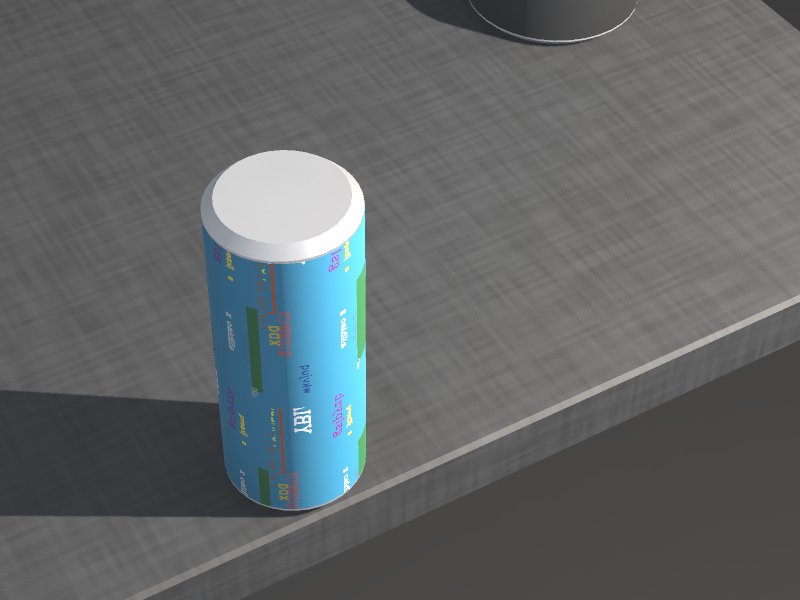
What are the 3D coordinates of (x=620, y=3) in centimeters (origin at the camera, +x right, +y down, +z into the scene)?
(10.5, -14.2, 83.1)

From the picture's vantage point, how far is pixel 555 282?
0.723 m

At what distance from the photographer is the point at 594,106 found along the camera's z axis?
2.639 ft

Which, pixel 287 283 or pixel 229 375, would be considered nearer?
pixel 287 283

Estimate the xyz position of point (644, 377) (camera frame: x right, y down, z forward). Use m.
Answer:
(0.097, 0.031, 0.693)

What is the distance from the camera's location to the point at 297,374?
0.580m

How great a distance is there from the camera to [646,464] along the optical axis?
183.5cm

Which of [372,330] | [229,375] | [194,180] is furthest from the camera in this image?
[194,180]

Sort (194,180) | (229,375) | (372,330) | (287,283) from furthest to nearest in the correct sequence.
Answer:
(194,180) > (372,330) > (229,375) > (287,283)

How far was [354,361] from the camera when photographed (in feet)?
1.952

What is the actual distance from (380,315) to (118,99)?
0.185m

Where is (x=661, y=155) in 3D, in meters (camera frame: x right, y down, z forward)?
(0.117, -0.065, 0.780)

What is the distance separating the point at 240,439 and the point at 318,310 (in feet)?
0.247

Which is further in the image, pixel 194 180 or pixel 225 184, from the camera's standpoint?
pixel 194 180

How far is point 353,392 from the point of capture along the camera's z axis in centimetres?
60.5

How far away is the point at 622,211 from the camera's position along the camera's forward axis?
0.754 m

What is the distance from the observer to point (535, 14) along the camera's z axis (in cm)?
82.3

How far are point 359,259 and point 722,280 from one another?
21.7 cm

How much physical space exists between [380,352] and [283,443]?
0.099 m

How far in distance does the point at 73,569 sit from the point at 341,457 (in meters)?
0.103

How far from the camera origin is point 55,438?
0.660 m

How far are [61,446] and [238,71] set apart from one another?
0.775ft

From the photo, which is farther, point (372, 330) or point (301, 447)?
point (372, 330)
